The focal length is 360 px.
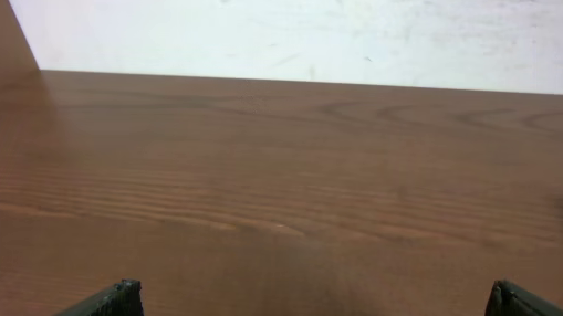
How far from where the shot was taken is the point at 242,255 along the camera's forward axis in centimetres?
30.7

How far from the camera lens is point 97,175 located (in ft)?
1.344

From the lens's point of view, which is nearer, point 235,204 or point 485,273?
point 485,273

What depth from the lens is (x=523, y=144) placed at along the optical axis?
438 millimetres

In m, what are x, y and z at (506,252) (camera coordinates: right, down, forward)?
(0.197, 0.083, 0.295)

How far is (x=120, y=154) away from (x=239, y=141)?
5.58 inches

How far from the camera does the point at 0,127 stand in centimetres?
50.6

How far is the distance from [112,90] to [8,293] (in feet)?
1.253

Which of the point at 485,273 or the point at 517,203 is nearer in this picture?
the point at 485,273

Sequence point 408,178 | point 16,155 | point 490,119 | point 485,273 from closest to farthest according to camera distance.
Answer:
point 485,273 → point 408,178 → point 16,155 → point 490,119

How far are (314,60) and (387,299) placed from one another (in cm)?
42.3

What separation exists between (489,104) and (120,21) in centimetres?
60.0

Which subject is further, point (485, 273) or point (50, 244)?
point (50, 244)

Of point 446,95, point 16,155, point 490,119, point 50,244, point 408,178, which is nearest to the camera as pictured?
point 50,244

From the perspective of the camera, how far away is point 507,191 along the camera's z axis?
14.25 inches

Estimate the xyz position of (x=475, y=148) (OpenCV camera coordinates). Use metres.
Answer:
(0.242, -0.012, 0.432)

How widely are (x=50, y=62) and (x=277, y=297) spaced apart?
0.632 metres

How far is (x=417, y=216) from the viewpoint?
33.7cm

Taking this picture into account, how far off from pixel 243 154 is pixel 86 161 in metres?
0.181

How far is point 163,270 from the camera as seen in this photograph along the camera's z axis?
0.298 meters

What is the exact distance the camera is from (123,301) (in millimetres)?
89

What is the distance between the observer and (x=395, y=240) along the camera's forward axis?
0.313 m

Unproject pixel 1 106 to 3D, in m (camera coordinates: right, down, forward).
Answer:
(-0.407, -0.074, 0.557)
